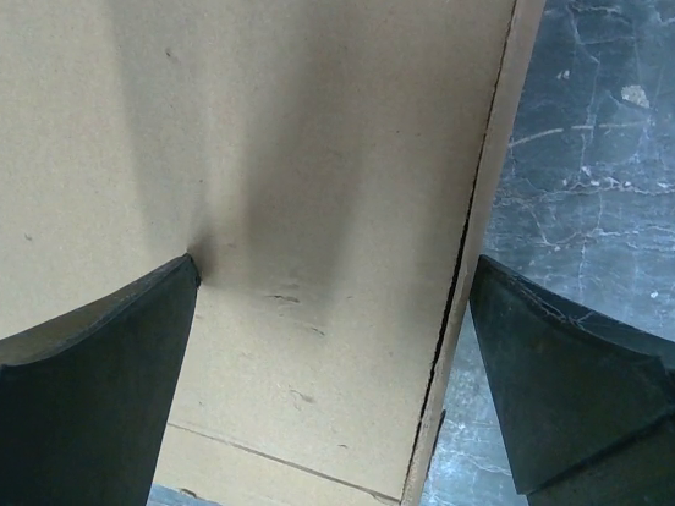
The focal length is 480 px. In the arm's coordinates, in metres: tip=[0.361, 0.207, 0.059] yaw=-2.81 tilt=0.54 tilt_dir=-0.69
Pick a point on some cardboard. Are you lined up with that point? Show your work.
Cardboard: at (264, 97)
Where the gripper would land: (330, 268)
Error right in the picture ≈ -0.014 m
Error up in the picture ≈ 0.054 m
Picture right, in the arm's axes = (cos(yaw), sin(yaw)) = (cos(-2.81), sin(-2.81)) = (-0.946, -0.326)
Picture up, in the arm's axes = (-sin(yaw), cos(yaw)) = (0.326, -0.946)
Move = error right × picture right + error up × picture up = -0.014 × (-0.946, -0.326) + 0.054 × (0.326, -0.946) = (0.031, -0.047) m
New position = tip + move = (0.361, 0.207) + (0.031, -0.047) = (0.392, 0.160) m
Length of the move = √(0.031² + (-0.047)²) = 0.056 m
Lined up (within 0.02 m)? 0.056 ≥ 0.02, so no
